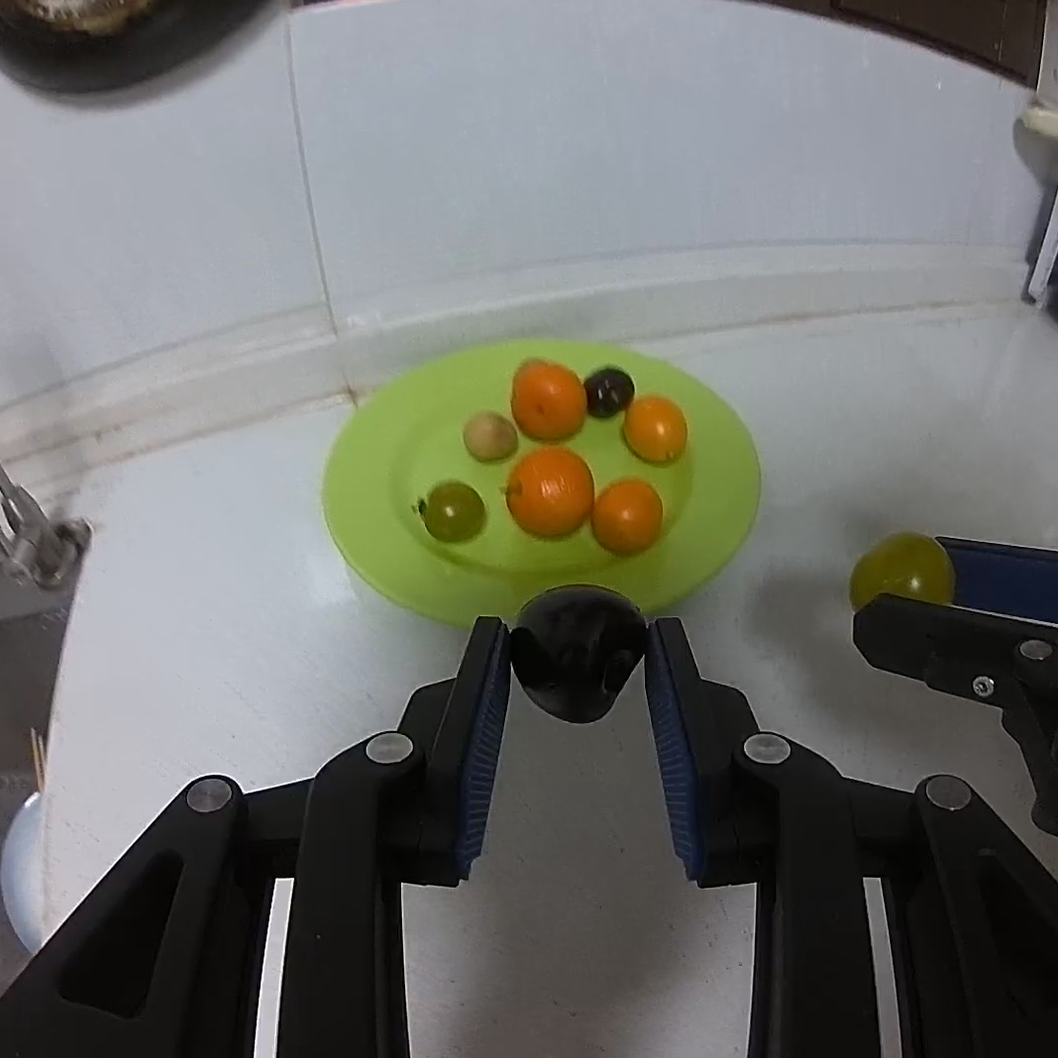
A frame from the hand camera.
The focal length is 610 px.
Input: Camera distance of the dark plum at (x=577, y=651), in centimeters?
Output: 11.1 cm
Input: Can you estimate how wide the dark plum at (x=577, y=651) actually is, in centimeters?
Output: 2.5 cm
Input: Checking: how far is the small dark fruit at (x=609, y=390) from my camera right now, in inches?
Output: 13.1 in
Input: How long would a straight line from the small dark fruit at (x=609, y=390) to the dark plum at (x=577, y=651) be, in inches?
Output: 9.3 in
